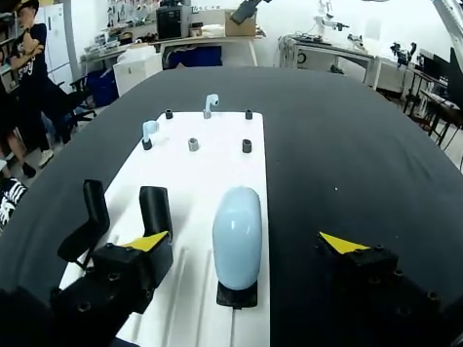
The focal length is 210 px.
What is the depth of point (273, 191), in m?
0.192
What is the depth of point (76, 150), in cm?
24.4
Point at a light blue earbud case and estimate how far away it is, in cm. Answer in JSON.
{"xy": [237, 237], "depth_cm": 8.8}
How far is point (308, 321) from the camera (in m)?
0.098
